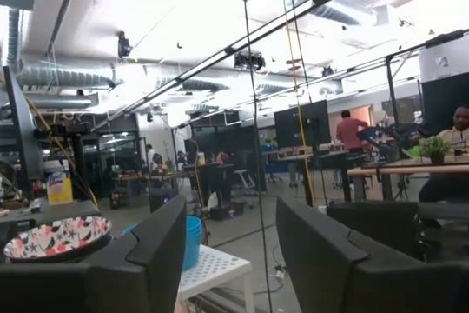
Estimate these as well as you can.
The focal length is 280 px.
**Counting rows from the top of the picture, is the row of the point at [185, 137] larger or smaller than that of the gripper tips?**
The row number is smaller for the point at [185, 137].

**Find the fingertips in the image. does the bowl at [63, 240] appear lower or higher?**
In the image, the bowl at [63, 240] appears lower than the fingertips.

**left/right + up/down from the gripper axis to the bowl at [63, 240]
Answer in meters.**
You'd move 0.211 m to the left and 0.189 m down.

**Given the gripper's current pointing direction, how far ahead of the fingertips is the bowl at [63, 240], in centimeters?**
23.0 cm more.

